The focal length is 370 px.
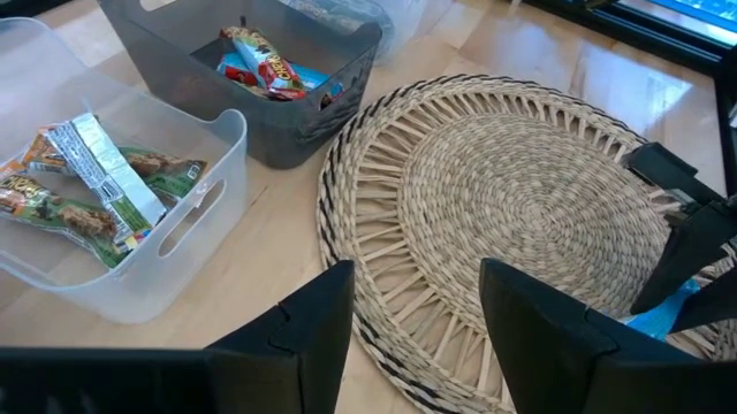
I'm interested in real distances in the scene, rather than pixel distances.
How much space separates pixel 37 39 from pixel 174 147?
0.371ft

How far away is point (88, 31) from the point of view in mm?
369

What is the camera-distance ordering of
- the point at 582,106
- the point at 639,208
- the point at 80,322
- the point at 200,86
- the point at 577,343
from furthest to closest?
the point at 582,106, the point at 639,208, the point at 200,86, the point at 80,322, the point at 577,343

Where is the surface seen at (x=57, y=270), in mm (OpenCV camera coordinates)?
(-201, 38, 236)

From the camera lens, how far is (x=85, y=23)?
37.6cm

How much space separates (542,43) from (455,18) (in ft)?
0.408

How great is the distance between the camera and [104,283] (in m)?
0.171

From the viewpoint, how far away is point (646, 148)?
241mm

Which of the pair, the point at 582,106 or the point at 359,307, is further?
the point at 582,106

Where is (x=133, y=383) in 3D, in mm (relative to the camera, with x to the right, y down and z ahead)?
(-23, 17, 36)

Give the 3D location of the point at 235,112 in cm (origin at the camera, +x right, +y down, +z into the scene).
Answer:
(-8.7, -6.3, 23.7)

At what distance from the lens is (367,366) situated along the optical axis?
0.776 ft

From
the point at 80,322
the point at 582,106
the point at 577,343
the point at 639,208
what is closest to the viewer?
the point at 577,343

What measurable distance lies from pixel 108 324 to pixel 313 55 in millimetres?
298

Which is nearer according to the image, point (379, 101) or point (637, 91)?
point (379, 101)

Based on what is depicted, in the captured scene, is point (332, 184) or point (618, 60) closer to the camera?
point (332, 184)

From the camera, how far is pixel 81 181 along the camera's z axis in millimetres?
270

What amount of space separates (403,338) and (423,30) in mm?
391

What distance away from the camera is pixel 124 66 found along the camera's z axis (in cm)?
35.4

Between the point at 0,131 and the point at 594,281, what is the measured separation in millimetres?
484

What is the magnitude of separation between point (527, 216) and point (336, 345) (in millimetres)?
282

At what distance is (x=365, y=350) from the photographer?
0.791 feet

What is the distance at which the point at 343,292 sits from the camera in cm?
8.8
